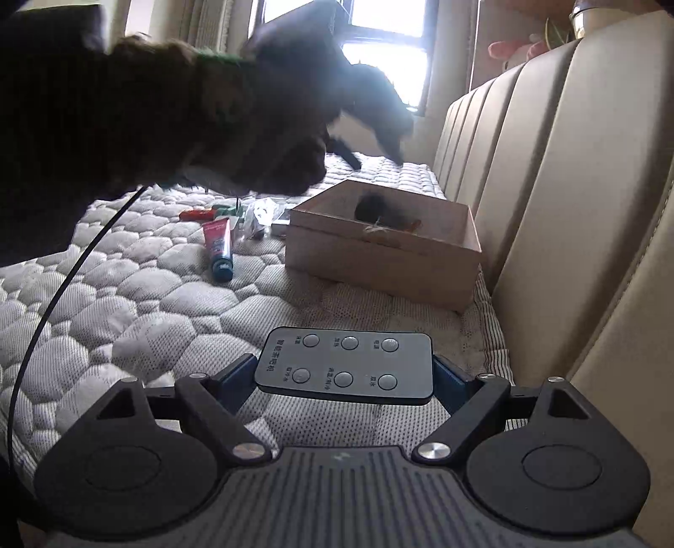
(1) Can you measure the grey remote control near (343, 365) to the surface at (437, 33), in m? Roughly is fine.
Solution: Looks like 2.41 m.
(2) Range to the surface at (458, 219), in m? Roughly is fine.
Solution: 0.44 m or so.
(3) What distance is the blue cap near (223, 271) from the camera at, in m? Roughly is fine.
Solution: 0.31 m, roughly.
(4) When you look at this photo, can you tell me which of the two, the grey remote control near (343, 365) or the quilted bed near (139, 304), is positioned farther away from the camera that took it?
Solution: The farther one is the quilted bed.
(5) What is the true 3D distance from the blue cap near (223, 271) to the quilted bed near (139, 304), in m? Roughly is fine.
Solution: roughly 0.09 m
